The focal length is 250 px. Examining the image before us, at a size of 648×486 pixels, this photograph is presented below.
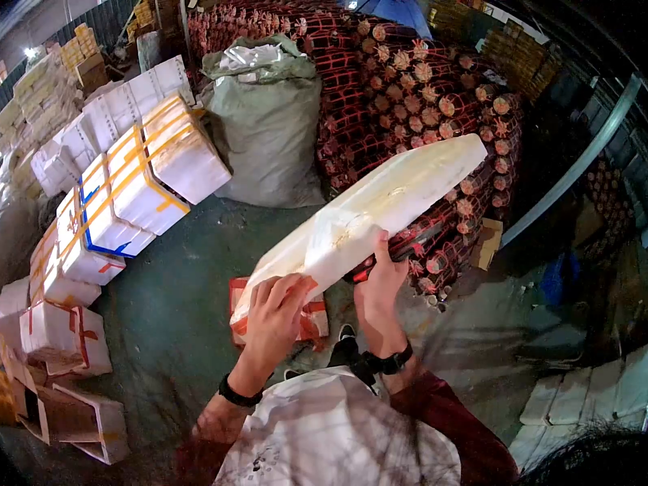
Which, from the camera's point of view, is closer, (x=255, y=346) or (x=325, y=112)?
(x=255, y=346)

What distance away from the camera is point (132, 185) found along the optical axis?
39.49 inches

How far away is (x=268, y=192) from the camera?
159.3cm

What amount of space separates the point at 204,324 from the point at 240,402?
55.67 inches

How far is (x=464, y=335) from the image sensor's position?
146.0cm

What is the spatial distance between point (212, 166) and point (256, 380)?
1.22 metres

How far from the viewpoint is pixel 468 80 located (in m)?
1.29

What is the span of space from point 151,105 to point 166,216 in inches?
38.65

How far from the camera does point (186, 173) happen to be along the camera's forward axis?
1166 millimetres

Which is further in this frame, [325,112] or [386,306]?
[325,112]

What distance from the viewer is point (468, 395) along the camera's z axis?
1.20m

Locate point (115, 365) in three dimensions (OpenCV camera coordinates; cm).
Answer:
(-149.6, 90.3, 114.7)

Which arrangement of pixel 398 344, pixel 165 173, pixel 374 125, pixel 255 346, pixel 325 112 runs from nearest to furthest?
pixel 255 346 → pixel 398 344 → pixel 165 173 → pixel 325 112 → pixel 374 125

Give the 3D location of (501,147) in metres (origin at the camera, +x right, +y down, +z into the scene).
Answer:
(1.324, -0.696, 1.396)

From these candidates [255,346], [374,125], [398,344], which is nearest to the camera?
[255,346]

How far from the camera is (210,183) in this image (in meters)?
1.34

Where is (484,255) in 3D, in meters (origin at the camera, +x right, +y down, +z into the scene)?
(1.277, 0.108, 1.685)

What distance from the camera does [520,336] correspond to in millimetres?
1433

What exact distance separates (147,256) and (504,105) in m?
2.87

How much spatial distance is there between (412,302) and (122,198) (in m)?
1.93

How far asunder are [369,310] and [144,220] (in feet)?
4.68

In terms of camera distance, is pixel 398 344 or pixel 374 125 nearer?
pixel 398 344

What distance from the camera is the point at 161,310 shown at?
1.43m
